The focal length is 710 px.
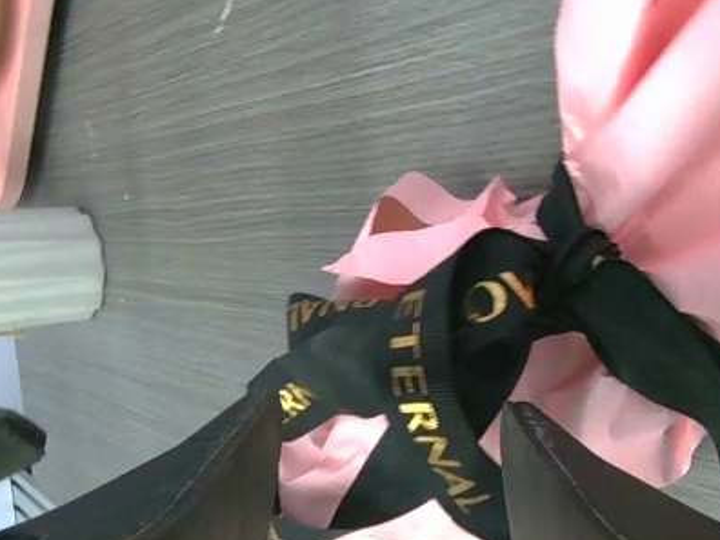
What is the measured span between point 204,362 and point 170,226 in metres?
0.084

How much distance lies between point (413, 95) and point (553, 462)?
19.6cm

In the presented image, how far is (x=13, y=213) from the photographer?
0.499 metres

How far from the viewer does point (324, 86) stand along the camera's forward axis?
312mm

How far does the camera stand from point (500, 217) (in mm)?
187

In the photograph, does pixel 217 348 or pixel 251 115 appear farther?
pixel 217 348

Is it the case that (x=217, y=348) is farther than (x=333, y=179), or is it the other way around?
(x=217, y=348)

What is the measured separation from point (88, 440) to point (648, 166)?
1.791 ft

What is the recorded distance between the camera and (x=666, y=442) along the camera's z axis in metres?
0.173

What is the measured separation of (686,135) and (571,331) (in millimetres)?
50

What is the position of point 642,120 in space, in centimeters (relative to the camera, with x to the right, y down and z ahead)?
(5.9, -3.1, 14.9)

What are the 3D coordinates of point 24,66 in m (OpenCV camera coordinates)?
(-0.232, -0.140, 0.517)

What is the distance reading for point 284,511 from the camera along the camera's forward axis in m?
0.218

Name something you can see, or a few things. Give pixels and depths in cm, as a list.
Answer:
- ribbon [457,371]: 15.6 cm

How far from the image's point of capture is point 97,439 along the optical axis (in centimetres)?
56.8

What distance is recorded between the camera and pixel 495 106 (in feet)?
0.803

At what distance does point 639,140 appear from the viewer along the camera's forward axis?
15.0cm

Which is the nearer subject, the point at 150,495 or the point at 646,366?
the point at 150,495
